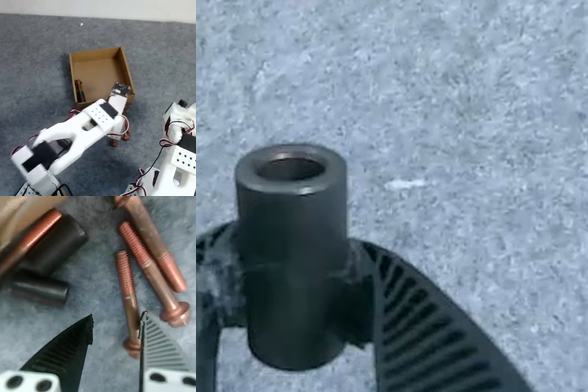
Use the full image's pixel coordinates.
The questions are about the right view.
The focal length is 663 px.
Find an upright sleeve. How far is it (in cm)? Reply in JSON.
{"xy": [289, 208], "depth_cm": 10.5}
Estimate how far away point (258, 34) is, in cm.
25.2
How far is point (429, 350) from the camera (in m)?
0.095
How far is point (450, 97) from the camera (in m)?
0.233
